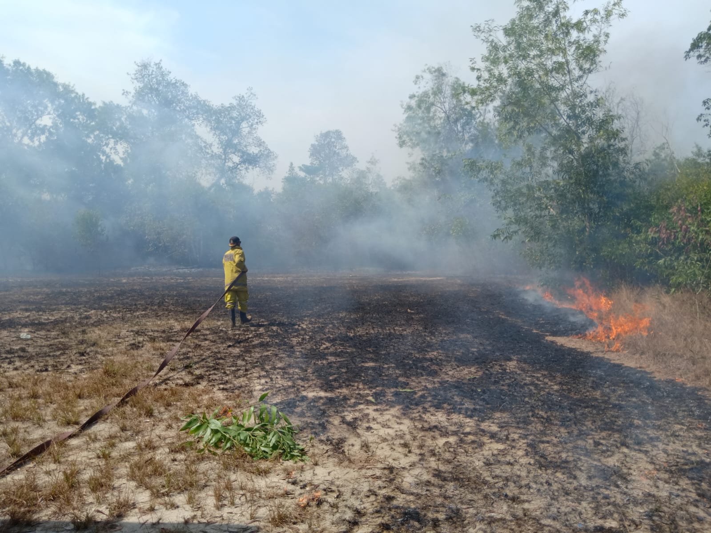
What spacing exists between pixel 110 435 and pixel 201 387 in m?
1.75

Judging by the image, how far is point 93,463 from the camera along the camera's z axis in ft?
13.1

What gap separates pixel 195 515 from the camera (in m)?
3.27

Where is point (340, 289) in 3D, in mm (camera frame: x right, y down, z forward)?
(-590, 893, 19578)

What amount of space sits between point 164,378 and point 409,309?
7.98m

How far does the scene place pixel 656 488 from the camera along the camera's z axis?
3689 millimetres

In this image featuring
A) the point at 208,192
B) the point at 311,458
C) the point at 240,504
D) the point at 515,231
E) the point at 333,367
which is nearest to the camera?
the point at 240,504

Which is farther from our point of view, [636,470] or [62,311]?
[62,311]

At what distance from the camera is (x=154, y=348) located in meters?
8.41

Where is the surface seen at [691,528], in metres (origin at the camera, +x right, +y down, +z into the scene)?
(2.12, 1.66, 3.17)

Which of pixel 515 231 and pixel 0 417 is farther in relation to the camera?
pixel 515 231

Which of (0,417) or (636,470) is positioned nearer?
(636,470)

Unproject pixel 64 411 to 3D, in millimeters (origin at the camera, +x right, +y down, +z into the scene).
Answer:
(-2931, 1466, 5051)

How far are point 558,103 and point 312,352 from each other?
1151cm

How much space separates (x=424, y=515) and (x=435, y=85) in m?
34.7

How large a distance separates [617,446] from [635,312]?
6.52 m

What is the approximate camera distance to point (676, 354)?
775 cm

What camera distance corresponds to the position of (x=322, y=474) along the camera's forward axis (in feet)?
12.9

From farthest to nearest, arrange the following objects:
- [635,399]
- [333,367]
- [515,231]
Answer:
[515,231], [333,367], [635,399]

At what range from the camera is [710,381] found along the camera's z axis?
6.53 meters

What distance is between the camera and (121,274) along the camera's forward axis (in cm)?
2977

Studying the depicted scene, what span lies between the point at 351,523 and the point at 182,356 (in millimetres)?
5463

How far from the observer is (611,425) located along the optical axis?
16.5ft
